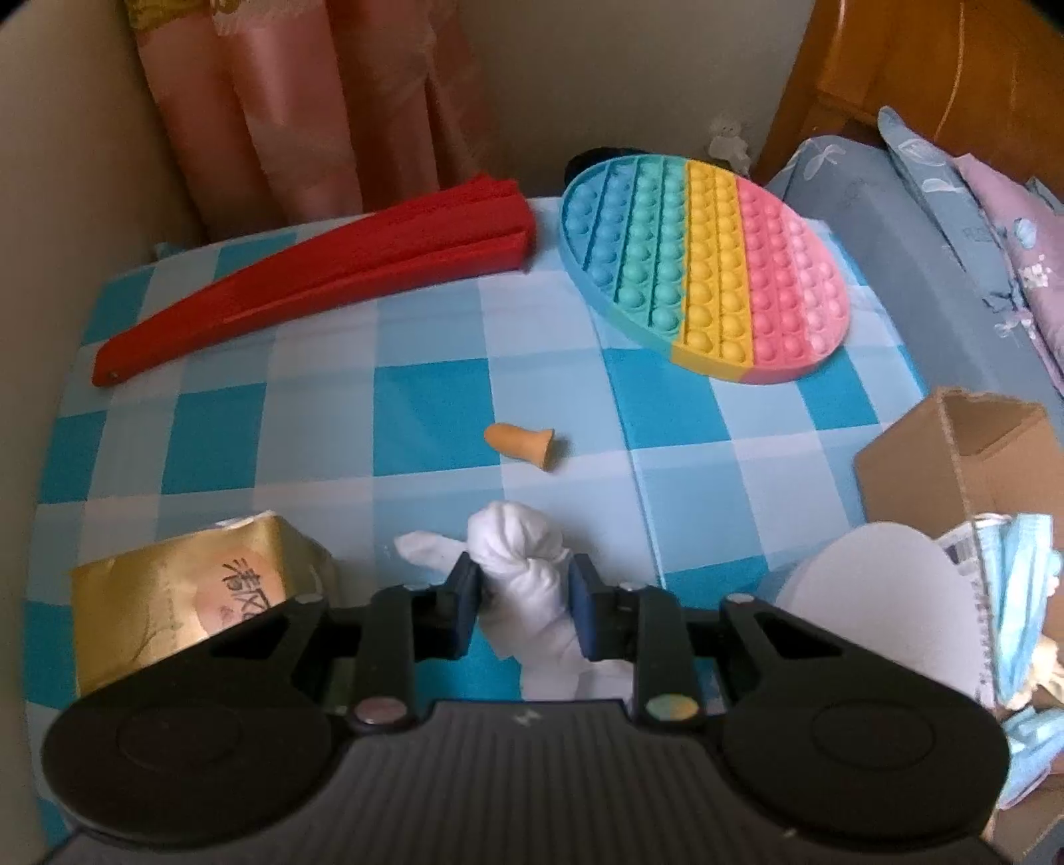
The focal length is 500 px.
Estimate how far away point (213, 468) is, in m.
0.195
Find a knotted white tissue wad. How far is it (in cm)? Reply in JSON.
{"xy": [525, 571], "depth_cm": 13.2}
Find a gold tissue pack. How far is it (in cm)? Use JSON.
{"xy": [179, 599], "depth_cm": 11.2}
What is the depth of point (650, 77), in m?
0.740
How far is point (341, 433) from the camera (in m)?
0.207
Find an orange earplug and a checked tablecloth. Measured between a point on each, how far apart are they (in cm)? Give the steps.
Orange earplug: at (523, 442), depth: about 19.9 cm
Checked tablecloth: at (433, 398), depth: about 21.8 cm
Offset in the image plane: about 4.5 cm
Depth offset = 21.8 - 19.9 = 1.9 cm
Straight-line distance = sqrt(offset in the image plane^2 + depth offset^2) = sqrt(4.5^2 + 1.9^2) = 4.9 cm
